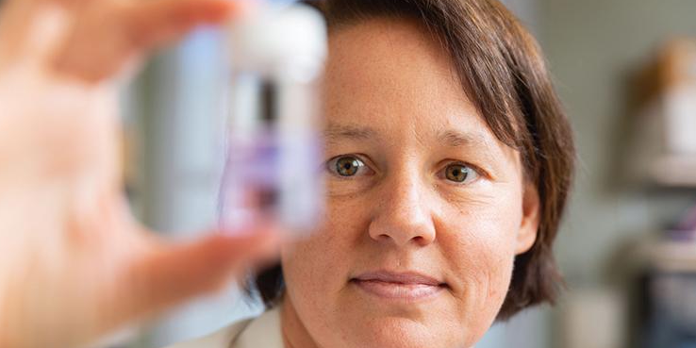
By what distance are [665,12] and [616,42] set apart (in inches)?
10.4

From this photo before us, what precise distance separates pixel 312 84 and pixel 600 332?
11.2 ft

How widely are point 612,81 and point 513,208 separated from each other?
9.56 ft

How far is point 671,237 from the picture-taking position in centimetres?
364

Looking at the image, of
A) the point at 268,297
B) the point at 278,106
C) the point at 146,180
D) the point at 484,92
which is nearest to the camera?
the point at 278,106

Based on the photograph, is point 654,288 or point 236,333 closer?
point 236,333

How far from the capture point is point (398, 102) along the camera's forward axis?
1.05 metres

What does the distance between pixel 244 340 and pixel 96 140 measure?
658mm

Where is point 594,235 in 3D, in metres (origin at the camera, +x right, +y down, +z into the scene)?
(1.11, 0.27, 3.88)

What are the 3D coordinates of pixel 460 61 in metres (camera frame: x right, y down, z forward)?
(0.14, -0.14, 1.09)

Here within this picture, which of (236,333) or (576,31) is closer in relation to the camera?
(236,333)

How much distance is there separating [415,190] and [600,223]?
3.07m

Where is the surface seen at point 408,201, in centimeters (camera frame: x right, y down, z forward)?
(7, 3, 99)

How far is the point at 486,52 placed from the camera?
3.74ft

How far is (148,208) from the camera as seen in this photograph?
3.38m

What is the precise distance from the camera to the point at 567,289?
157 centimetres

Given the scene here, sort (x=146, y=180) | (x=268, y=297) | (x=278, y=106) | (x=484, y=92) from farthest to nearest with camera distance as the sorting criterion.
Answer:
(x=146, y=180) → (x=268, y=297) → (x=484, y=92) → (x=278, y=106)

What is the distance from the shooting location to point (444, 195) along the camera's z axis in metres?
1.08

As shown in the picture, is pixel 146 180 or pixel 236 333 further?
pixel 146 180

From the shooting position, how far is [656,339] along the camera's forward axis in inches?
138

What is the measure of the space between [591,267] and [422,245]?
9.92ft

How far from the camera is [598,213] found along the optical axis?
3.88 m

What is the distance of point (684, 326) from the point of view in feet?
11.4
